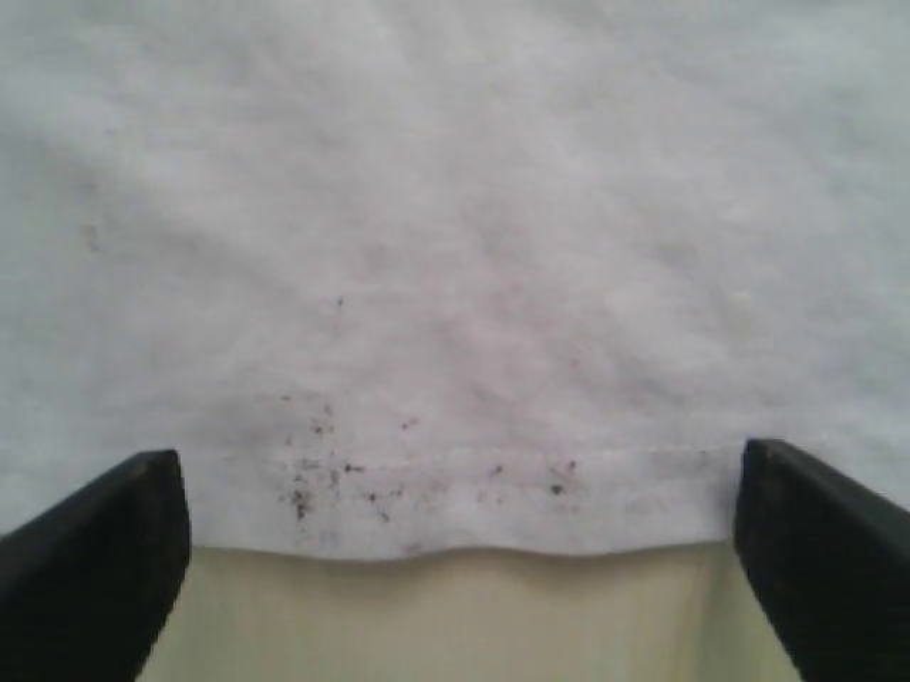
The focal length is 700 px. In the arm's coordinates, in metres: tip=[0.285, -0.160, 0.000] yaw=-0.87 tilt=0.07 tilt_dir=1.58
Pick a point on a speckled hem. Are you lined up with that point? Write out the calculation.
Speckled hem: at (427, 498)
Where the gripper would land: (465, 453)
Error right in the image: about -0.007 m
Error up in the image: about -0.008 m
Image right, in the arm's axes = (cos(yaw), sin(yaw)) = (cos(-0.87), sin(-0.87)) = (0.645, -0.764)
Image up, in the arm's axes = (-sin(yaw), cos(yaw)) = (0.764, 0.645)
Move = error right * image right + error up * image up = -0.007 * (0.645, -0.764) + (-0.008) * (0.764, 0.645) = (-0.011, 0.000) m
Goal = tip + move = (0.285, -0.160) + (-0.011, 0.000) = (0.274, -0.160) m
Distance to move = sqrt((-0.011)^2 + 0.000^2) = 0.011 m
Lined up (within 0.02 m)? 0.011 < 0.02, so yes
